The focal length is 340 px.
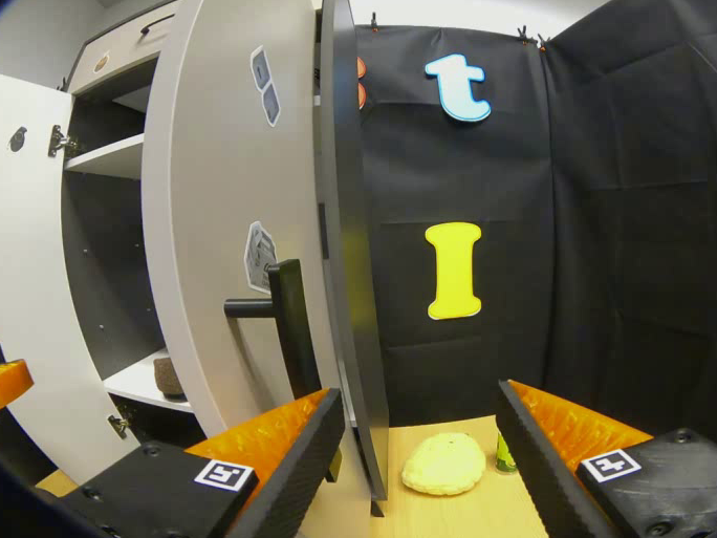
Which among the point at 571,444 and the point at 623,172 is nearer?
the point at 571,444

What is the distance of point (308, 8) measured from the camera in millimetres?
281

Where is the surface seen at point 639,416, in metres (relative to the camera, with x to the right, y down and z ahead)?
(0.695, 0.468, 0.561)

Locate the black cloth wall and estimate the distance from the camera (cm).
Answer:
(678,222), 46.0 cm

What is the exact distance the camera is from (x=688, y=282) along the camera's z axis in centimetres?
44.8

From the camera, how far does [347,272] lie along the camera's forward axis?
1.241ft

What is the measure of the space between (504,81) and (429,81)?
261mm

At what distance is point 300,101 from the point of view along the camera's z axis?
28.9 cm

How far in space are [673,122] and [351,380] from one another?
0.829 metres

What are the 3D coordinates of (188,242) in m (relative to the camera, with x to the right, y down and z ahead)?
(-0.071, -0.011, 0.126)

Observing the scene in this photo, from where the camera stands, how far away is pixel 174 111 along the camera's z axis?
0.350 feet

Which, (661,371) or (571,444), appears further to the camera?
(661,371)

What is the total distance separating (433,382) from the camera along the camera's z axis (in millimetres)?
1001

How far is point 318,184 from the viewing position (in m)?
0.346

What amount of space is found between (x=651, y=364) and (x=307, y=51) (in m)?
0.968

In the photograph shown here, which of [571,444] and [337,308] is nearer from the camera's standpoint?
[571,444]

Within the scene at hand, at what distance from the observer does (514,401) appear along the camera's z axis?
0.114 m

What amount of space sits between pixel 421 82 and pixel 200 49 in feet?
3.124
